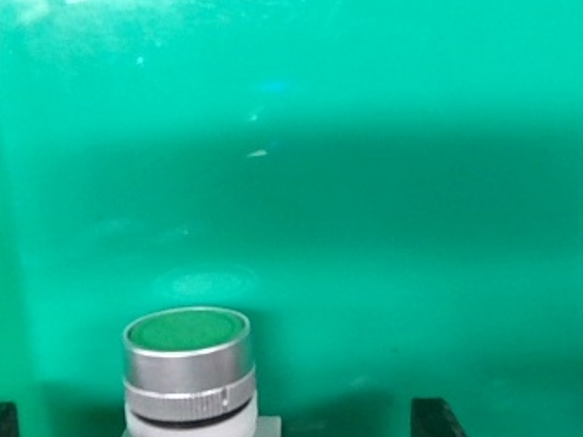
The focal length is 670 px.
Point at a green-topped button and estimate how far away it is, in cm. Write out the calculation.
Position in the image: (191, 330)
Opposite edges: (131, 330), (242, 330)
Size in pixels = 242 − 131 = 111 px
True size ≈ 2.3 cm
Distance = focal length × true size ÷ size in pixels = 670 × 2.3 ÷ 111 = 13.9 cm
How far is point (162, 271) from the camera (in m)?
0.151
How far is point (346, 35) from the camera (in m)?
0.139
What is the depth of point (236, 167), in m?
0.146
